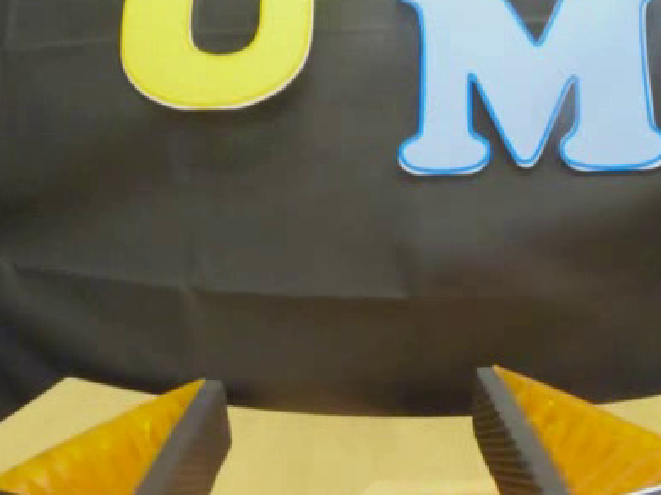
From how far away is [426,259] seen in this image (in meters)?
0.71

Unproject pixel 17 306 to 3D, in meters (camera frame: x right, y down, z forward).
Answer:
(-0.535, 0.142, 0.825)

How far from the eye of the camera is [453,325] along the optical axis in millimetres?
728

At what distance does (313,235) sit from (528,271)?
0.970 ft

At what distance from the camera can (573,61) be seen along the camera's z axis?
0.62 m

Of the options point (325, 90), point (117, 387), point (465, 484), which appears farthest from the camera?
point (117, 387)

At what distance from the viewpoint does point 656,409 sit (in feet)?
2.10

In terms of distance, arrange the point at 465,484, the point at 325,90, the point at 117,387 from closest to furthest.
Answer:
the point at 465,484
the point at 325,90
the point at 117,387

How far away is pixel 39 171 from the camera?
764 millimetres

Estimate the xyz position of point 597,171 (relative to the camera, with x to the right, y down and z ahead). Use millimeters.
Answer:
(357, -102, 654)

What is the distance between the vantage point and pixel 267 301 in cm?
75.6

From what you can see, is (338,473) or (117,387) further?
(117,387)

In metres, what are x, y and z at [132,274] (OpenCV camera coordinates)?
(-0.296, 0.056, 0.779)

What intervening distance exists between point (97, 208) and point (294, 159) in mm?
319

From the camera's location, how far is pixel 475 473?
22.42 inches

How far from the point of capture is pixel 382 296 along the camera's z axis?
0.73m

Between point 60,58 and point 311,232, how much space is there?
1.645ft

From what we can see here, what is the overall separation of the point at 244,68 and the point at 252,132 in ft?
0.34

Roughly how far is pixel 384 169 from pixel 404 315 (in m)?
0.23

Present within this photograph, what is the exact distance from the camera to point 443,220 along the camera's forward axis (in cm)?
70.3

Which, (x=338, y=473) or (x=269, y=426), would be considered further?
(x=269, y=426)

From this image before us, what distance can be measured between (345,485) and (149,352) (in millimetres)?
396
